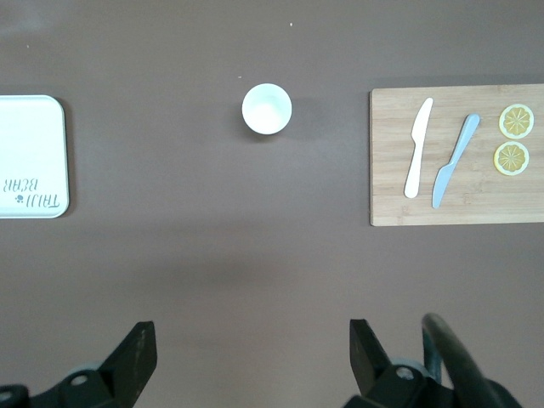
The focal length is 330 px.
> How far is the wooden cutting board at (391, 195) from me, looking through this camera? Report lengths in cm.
Depth: 57.7 centimeters.
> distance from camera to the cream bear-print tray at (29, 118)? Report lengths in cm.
Estimated at 59.1 centimeters.
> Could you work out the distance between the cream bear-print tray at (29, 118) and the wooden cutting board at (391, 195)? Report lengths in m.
They're about 0.665 meters apart.
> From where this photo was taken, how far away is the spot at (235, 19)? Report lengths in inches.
About 22.5 inches from the camera.
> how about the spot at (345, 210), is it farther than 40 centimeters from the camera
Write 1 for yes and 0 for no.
1
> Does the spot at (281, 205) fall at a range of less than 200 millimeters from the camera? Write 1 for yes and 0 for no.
0
